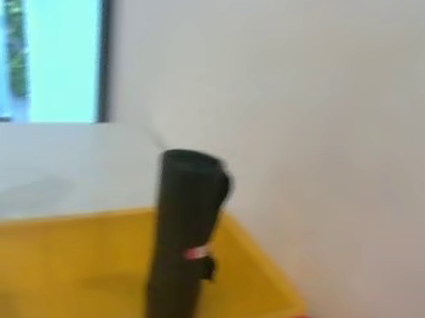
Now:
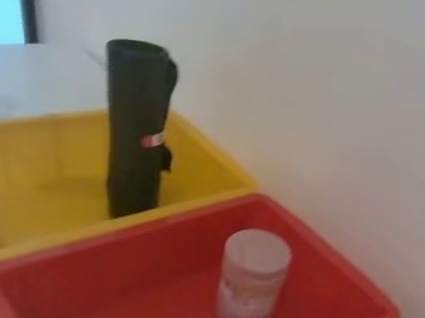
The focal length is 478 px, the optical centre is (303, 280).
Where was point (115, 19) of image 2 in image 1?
[180, 108]
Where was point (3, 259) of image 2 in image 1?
out of view
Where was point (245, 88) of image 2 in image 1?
[301, 193]
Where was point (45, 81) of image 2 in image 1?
[104, 164]
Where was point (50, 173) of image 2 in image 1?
[90, 269]
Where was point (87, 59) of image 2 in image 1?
[148, 142]
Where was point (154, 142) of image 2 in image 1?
[198, 253]
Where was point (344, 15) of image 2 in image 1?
[417, 136]
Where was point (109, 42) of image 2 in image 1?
[163, 153]
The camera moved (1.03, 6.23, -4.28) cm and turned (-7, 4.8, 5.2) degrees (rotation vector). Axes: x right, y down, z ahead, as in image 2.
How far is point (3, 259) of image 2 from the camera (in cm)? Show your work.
In image 1: out of view, so can't triangulate
Depth ≈ 30.5 cm
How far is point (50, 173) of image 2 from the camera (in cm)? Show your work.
In image 1: (90, 269)
Lens distortion: small
Without the rotation = (90, 269) rotated by (7, -4.8, -5.2) degrees = (35, 231)
Disparity in y = 231 - 173 = 58 px
Pixels from centre = 231 - 280 = -49 px
Depth = (focal length · move down - pixels from centre · move ahead) / disparity = (478 · 6.23 - (-49) · (-4.28)) / 58 = (2977.94 - 209.72) / 58 = 2768.22 / 58 = 47.7 cm
